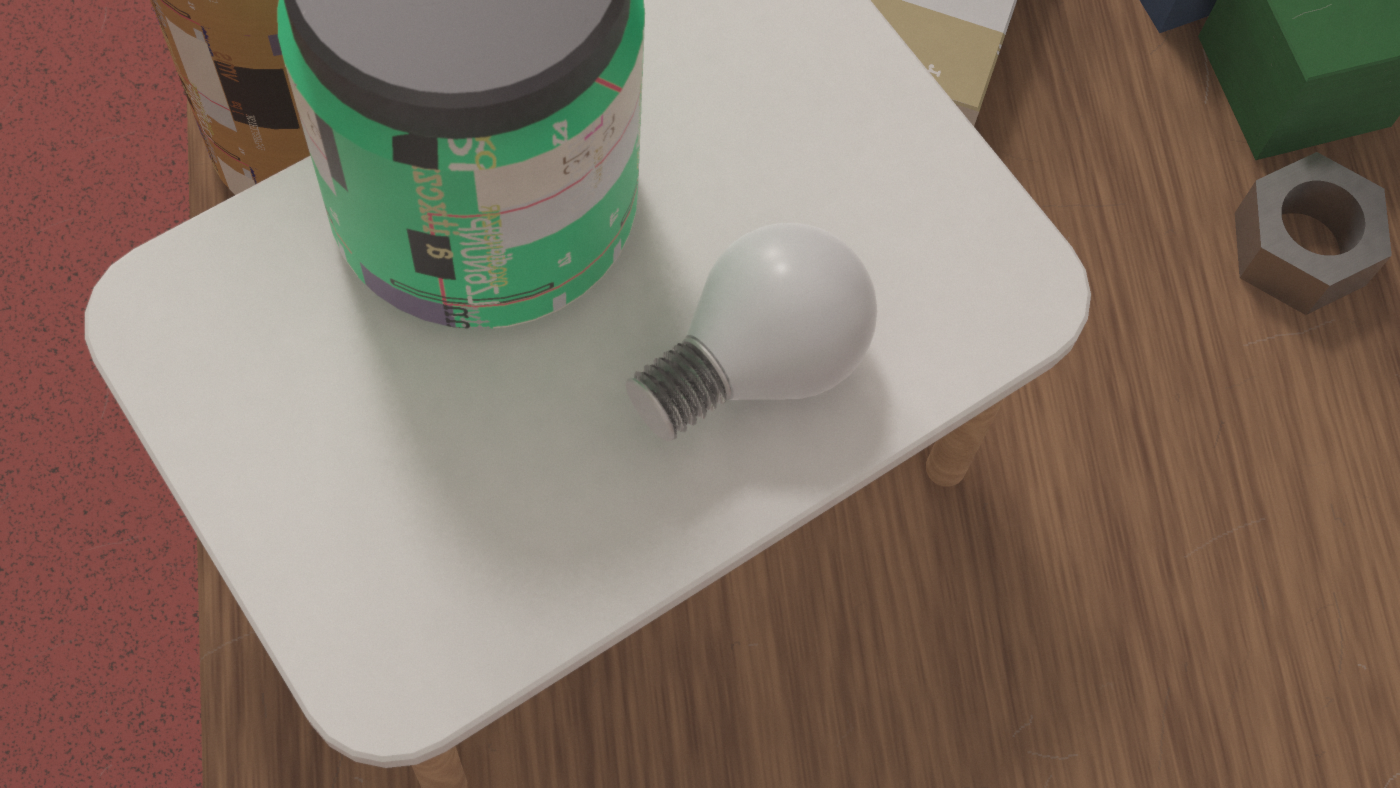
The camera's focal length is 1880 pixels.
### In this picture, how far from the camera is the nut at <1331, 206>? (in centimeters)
56.5 centimetres

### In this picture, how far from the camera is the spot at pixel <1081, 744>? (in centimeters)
50.8 centimetres

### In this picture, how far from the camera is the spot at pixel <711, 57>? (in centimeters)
46.2 centimetres

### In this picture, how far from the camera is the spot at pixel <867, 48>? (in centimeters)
46.5 centimetres

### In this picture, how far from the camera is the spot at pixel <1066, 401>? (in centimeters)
54.7 centimetres

